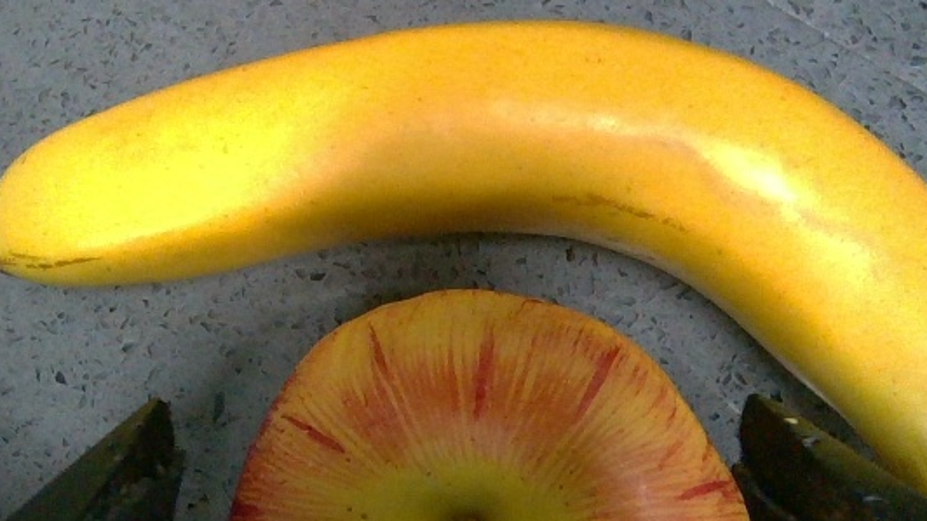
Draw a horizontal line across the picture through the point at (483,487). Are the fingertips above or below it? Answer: Above
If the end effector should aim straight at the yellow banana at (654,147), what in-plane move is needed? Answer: Right: 3.6 cm, then up: 2.8 cm
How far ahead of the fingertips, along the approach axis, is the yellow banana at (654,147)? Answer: 3.1 cm
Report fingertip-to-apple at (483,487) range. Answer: 2.4 cm
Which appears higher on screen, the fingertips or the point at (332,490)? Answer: The fingertips
